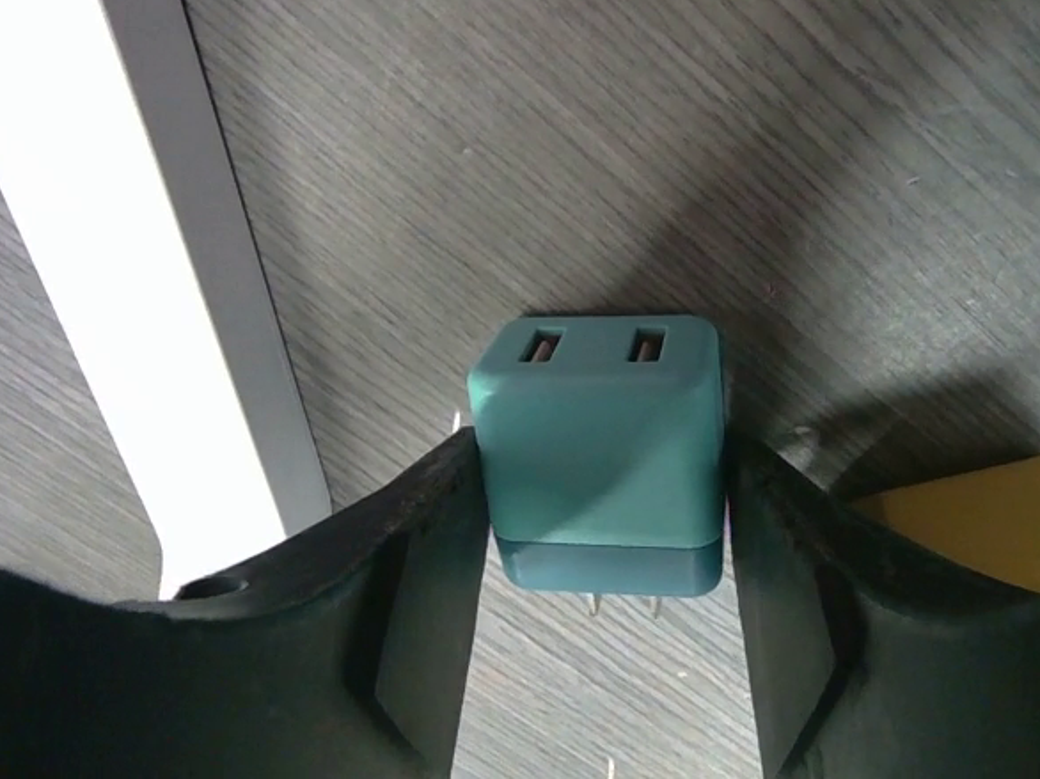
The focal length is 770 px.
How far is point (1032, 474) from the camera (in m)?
0.14
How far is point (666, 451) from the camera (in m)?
0.12
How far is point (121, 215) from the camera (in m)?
0.12
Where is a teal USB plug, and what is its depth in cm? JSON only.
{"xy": [597, 389], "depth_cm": 11.9}
